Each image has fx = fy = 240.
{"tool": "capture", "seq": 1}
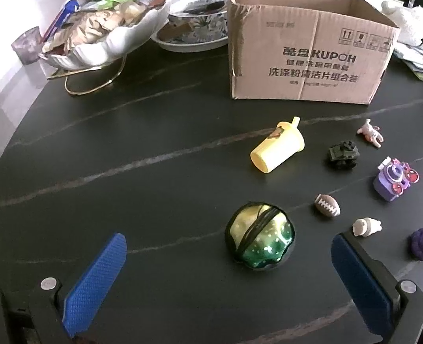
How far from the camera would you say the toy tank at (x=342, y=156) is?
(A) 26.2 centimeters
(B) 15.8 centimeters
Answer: A
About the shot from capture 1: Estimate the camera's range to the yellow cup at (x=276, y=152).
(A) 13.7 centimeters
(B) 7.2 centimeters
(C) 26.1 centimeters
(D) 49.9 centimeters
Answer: C
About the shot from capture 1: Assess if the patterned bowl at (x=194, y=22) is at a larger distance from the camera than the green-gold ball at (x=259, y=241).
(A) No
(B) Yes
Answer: B
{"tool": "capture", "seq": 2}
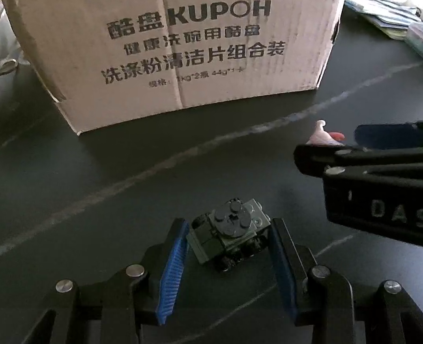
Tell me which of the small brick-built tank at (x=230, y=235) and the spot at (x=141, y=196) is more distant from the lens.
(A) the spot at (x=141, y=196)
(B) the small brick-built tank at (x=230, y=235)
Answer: A
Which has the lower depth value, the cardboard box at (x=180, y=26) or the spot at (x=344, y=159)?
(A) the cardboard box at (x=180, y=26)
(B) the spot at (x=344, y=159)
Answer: B
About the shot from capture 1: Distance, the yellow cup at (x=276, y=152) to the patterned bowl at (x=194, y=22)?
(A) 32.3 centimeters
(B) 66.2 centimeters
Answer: A
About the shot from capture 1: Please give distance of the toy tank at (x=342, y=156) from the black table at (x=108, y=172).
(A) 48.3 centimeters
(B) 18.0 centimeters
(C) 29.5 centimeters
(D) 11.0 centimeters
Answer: C
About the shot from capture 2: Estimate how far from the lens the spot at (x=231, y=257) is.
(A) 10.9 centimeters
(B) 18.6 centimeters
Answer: A
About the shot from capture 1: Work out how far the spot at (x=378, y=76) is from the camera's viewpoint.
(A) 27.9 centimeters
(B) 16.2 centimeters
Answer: A
